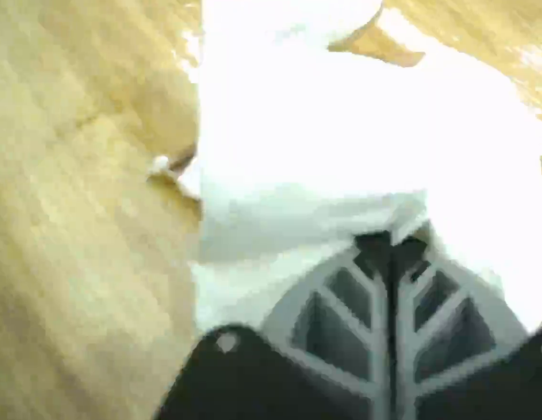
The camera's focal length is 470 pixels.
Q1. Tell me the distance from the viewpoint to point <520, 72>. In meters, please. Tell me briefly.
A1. Point <520, 72> sits 0.141 m from the camera.

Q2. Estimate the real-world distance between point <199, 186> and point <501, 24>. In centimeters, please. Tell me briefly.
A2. In the real scene, point <199, 186> and point <501, 24> are separated by 12.2 cm, point to point.

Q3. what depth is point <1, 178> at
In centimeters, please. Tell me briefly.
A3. Point <1, 178> lies at roughly 13.6 cm from the camera.

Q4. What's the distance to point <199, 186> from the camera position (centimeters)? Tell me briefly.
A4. The camera sees point <199, 186> at a depth of 11.7 cm.

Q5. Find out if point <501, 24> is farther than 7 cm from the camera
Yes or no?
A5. yes

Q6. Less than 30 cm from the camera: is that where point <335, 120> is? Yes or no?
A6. yes

